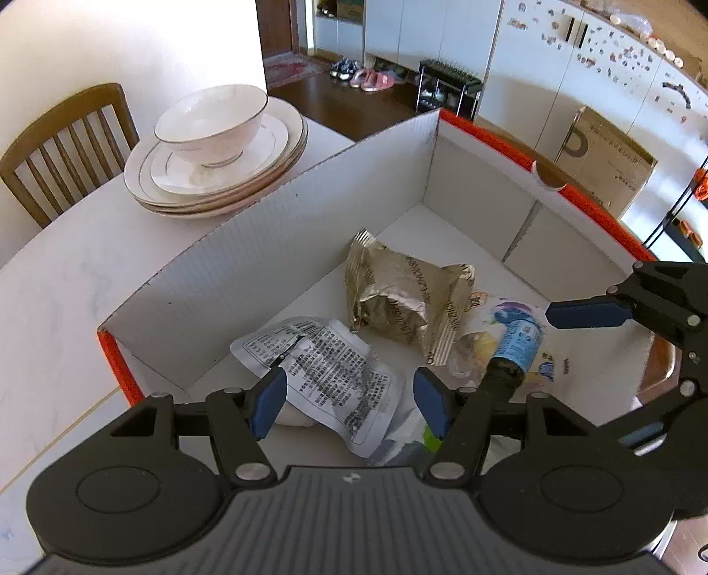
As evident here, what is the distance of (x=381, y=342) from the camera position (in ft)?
0.797

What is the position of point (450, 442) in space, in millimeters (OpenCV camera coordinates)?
(23, 34, 70)

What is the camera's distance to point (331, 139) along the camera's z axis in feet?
1.235

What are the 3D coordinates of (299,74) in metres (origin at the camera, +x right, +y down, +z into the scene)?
(-0.390, -1.679, 2.099)

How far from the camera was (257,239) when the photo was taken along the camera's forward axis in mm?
184

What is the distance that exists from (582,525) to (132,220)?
417mm

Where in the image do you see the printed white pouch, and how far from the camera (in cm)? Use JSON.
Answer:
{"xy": [327, 371], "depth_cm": 20.2}

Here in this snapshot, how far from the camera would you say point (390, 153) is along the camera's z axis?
225 millimetres

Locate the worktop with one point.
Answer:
(57, 283)

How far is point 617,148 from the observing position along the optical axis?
0.983 meters

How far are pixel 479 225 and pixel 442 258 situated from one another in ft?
0.151

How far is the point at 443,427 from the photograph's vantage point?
9.8 centimetres

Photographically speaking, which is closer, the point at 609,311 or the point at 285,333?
the point at 609,311

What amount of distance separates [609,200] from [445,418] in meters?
1.672

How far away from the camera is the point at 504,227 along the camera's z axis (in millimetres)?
257

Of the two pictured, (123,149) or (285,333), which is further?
(123,149)

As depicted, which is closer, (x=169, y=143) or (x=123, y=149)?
(x=169, y=143)

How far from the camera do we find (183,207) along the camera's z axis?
0.258m

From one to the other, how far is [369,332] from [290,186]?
122mm
